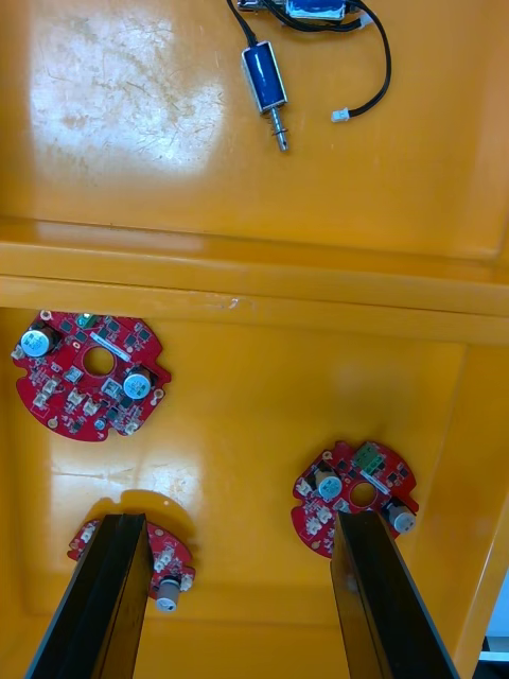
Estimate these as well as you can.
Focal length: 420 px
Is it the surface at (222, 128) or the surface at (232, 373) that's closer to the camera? surface at (222, 128)
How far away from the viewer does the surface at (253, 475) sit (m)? 0.294
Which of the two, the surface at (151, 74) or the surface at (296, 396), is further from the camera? surface at (296, 396)
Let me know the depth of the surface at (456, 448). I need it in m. 0.277
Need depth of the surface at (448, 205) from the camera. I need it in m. 0.244
